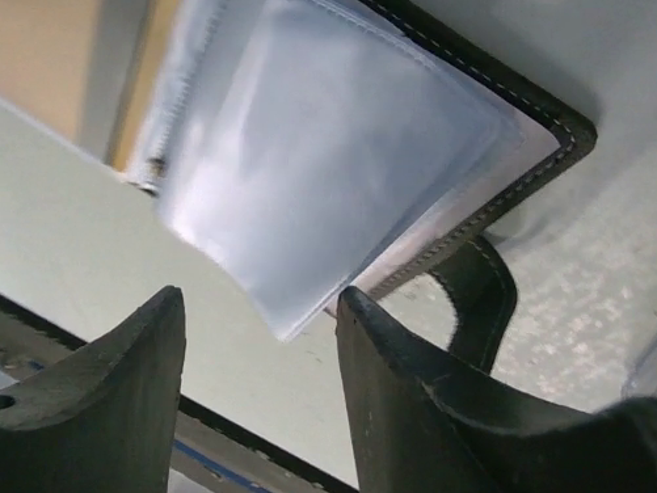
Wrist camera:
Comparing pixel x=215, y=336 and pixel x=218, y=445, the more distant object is pixel x=218, y=445.
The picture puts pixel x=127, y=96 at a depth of 143 millimeters.
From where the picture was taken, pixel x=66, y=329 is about 311 millimeters away.
